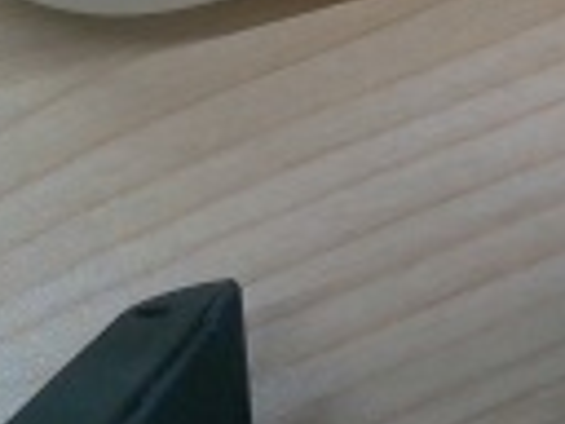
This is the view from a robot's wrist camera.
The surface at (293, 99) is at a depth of 5.4 inches.
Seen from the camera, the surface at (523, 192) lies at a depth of 4.8 inches.
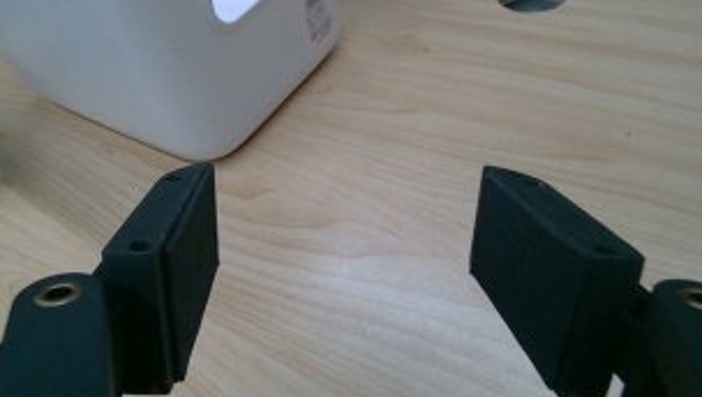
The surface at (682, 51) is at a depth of 12.9 inches.
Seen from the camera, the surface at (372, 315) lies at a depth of 9.6 inches.
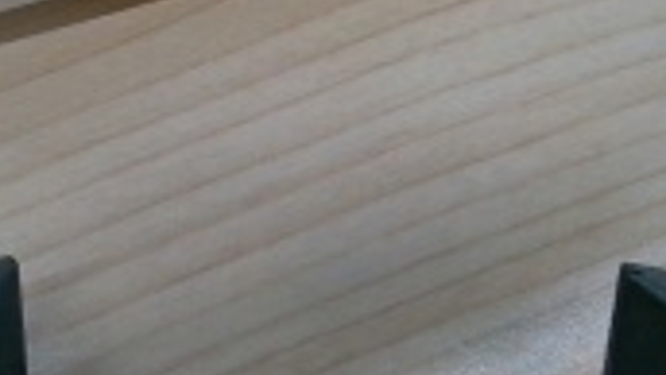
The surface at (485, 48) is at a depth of 5.6 inches.
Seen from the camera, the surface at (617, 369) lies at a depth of 3.6 inches.
